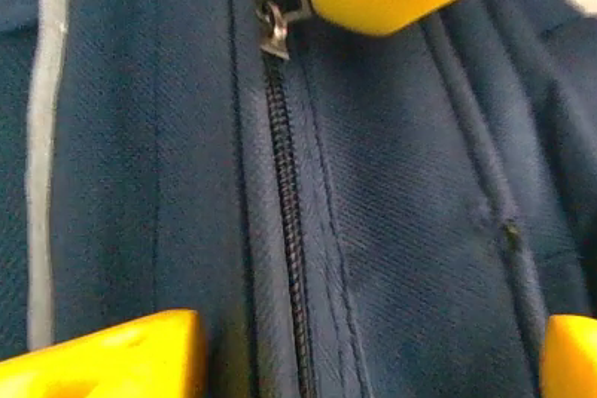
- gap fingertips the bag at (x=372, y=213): 27 mm
